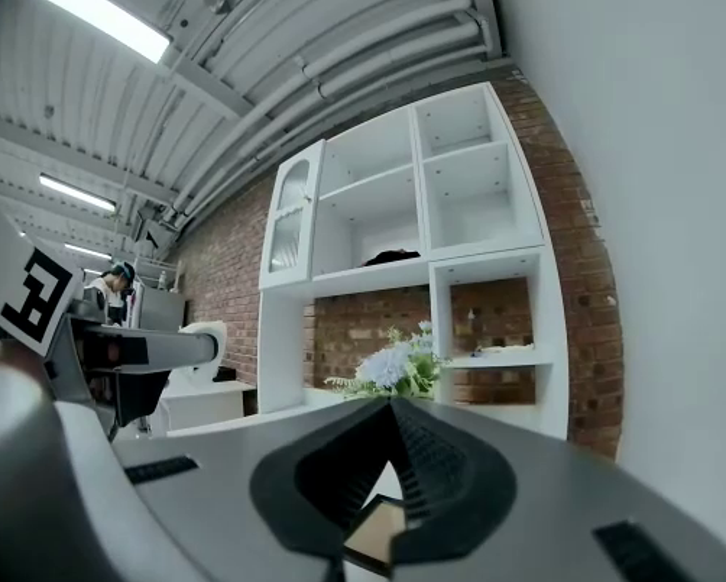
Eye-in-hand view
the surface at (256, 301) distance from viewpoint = 1425 millimeters
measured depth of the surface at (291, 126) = 1426 millimeters
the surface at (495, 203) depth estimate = 661 millimeters
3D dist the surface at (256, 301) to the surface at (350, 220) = 907 millimeters
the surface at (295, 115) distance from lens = 1247 millimeters
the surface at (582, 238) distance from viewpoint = 531 millimeters
